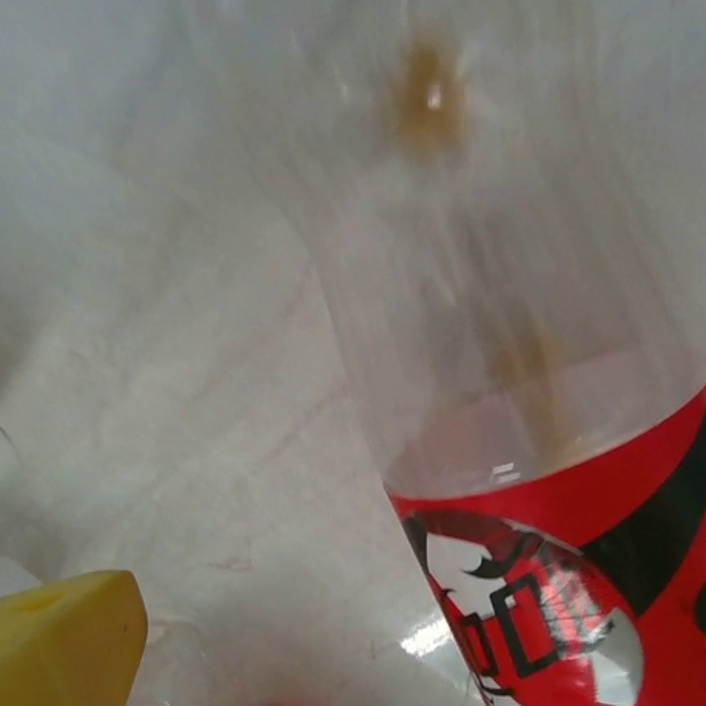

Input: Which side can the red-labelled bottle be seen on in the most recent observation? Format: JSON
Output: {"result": "right"}
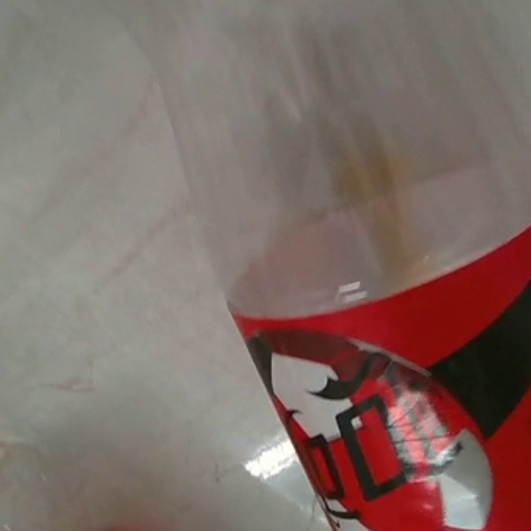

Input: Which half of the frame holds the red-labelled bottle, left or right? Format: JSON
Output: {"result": "right"}
